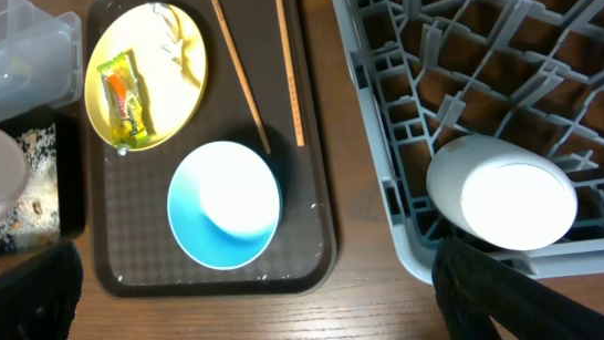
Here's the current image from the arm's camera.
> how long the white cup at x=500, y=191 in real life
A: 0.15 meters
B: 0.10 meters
B: 0.10 meters
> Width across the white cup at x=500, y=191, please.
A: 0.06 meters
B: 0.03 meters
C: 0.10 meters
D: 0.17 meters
A: 0.06 meters
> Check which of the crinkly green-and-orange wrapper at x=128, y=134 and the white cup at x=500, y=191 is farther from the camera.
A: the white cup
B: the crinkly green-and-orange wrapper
B: the crinkly green-and-orange wrapper
